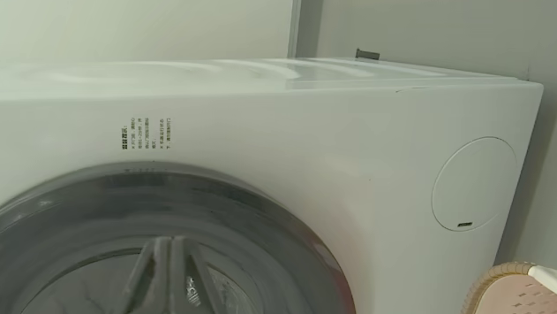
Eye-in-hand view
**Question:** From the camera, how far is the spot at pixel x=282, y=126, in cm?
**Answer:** about 46.3cm

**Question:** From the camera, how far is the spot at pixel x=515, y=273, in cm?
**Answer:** about 40.9cm

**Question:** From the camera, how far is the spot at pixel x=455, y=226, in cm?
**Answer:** about 55.1cm

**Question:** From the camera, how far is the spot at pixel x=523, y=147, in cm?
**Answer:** about 54.9cm

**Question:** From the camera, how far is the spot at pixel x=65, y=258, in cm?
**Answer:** about 40.8cm

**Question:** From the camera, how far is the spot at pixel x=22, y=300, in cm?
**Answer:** about 40.3cm

